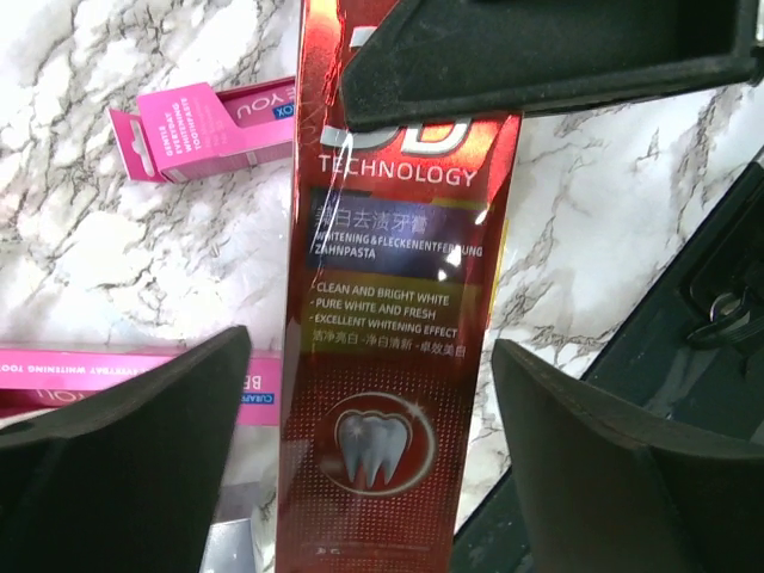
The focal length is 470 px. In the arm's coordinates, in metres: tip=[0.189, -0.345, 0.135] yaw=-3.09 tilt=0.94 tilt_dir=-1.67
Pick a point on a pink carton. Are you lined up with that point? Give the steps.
Pink carton: at (192, 131)
Where the gripper would land if lowered straight down: (365, 351)
Offset right in the picture ≈ -0.071 m
Offset up in the picture ≈ 0.099 m
Picture right, in the arm's axes = (cos(yaw), sin(yaw)) = (cos(-3.09), sin(-3.09)) = (-0.999, -0.052)
Picture up, in the arm's axes = (-sin(yaw), cos(yaw)) = (0.052, -0.999)
Move = offset right · picture right + offset up · picture up = -0.071 · (-0.999, -0.052) + 0.099 · (0.052, -0.999) = (0.076, -0.095) m
Target = tip + move = (0.189, -0.345) + (0.076, -0.095) = (0.265, -0.440) m
Distance to move = √(0.076² + (-0.095)²) = 0.122 m
Lined up (within 0.02 m)? 0.122 ≥ 0.02, so no
